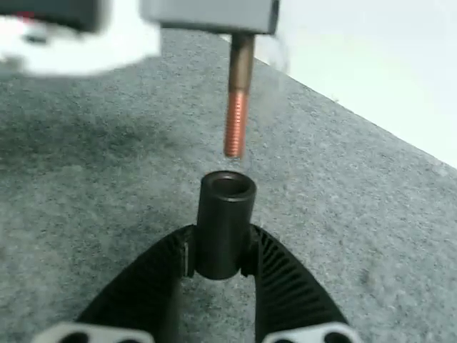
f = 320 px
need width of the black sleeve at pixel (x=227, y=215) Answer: 1.9 centimetres
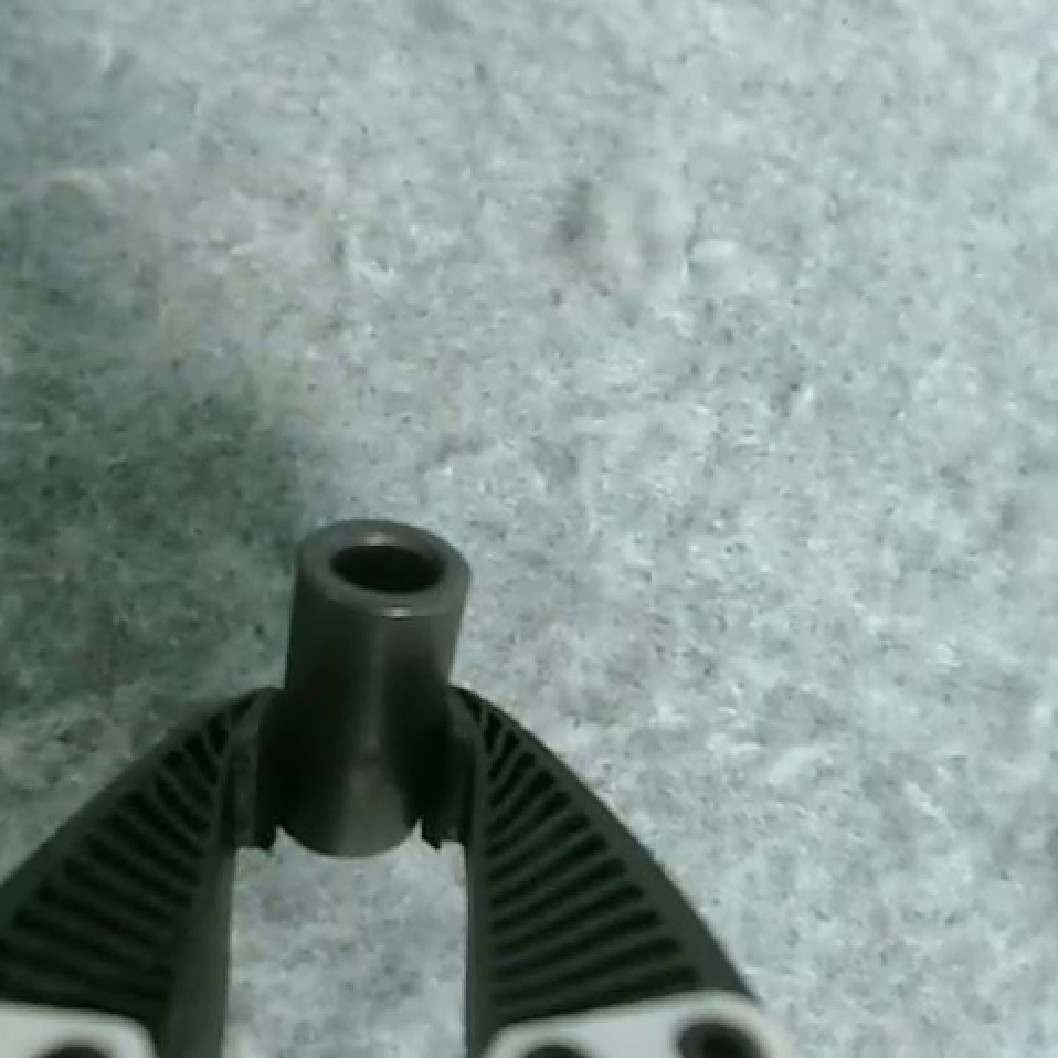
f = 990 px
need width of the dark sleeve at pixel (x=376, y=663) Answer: 1.9 centimetres
